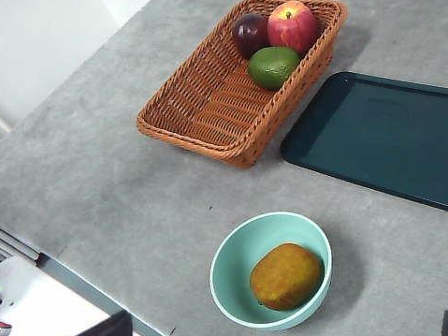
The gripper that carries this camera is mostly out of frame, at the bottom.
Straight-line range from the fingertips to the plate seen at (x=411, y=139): 41 cm.
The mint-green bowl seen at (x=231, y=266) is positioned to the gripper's left.
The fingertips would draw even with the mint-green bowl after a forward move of 28 cm.
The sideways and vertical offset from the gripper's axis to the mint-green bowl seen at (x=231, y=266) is 6 cm left and 13 cm down.
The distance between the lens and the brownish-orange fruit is 39 cm.
